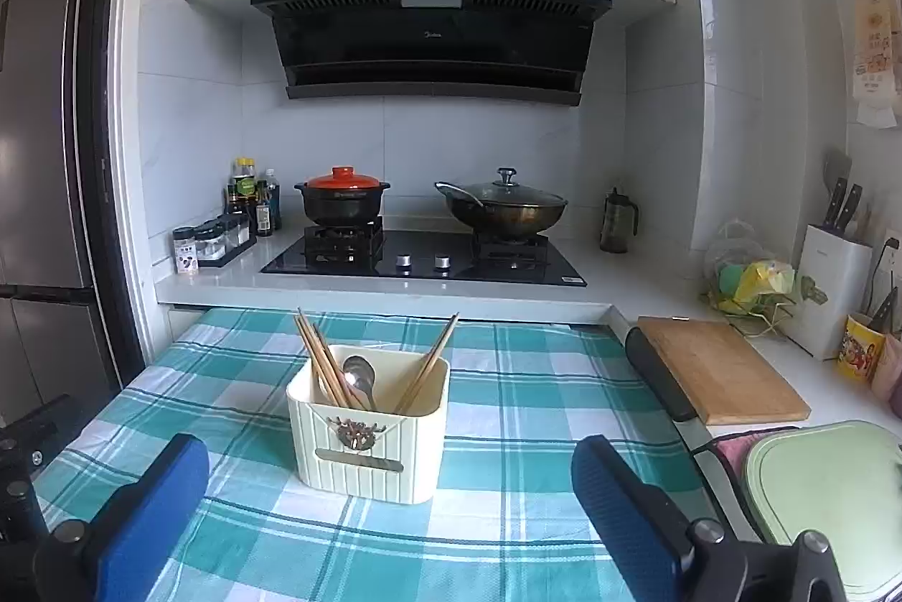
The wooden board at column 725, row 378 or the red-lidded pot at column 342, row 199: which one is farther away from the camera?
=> Looks like the red-lidded pot.
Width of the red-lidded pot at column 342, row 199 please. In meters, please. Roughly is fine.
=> About 0.20 meters, judging by the image.
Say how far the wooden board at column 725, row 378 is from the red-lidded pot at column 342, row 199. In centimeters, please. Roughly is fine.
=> The distance is about 92 centimeters.
